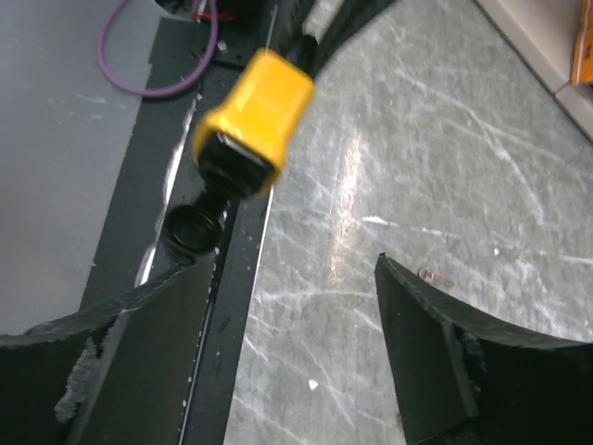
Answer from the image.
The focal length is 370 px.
Q1. What's the 3D distance the surface at [435, 323] to the surface at [327, 386]?
A1. Looks like 296 mm.

Q2. Give me the range from the camera to the surface at [349, 366].
A2. Close to 353 mm.

Q3. Let me check the distance from the surface at [349, 366] to the surface at [250, 108].
A3. About 305 mm apart.

Q4. At what distance from the camera does the surface at [250, 108] appear?
A4. Approximately 110 mm.

